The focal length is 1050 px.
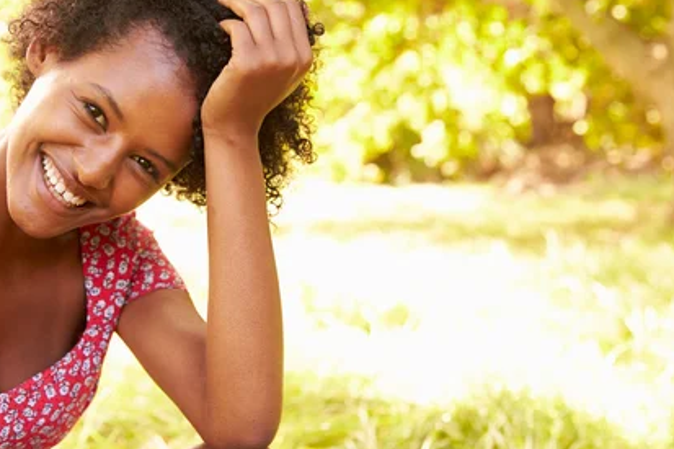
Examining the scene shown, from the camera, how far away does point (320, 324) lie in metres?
4.64

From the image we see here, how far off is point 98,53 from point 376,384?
83.9 inches

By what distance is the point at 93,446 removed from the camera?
341cm

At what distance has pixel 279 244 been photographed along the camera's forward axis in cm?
770

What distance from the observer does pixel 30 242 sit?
207 cm

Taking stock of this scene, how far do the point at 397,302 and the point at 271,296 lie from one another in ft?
9.20

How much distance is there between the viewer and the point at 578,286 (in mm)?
5041

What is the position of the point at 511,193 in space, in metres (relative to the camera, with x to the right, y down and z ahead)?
(2.30, -0.41, 13.93)

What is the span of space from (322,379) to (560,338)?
3.36 ft

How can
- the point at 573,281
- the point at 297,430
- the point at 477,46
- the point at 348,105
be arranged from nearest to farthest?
the point at 297,430, the point at 573,281, the point at 477,46, the point at 348,105

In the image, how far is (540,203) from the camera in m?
11.8

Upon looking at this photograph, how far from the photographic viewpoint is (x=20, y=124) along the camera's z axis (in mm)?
1895

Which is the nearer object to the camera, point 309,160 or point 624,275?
point 309,160

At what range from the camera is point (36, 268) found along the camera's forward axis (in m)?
2.10

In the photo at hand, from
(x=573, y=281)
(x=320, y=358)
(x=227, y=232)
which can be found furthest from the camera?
(x=573, y=281)

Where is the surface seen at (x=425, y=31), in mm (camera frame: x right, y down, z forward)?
(690, -1508, 8229)

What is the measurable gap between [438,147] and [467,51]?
2.93 ft

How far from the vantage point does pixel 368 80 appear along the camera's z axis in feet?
28.3

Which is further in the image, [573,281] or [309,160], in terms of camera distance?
[573,281]

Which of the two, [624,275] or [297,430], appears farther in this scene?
[624,275]

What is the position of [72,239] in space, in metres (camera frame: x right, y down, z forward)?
(-0.55, 0.03, 2.19)

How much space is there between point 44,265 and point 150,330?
0.25 meters

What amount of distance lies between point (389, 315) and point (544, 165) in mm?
11557
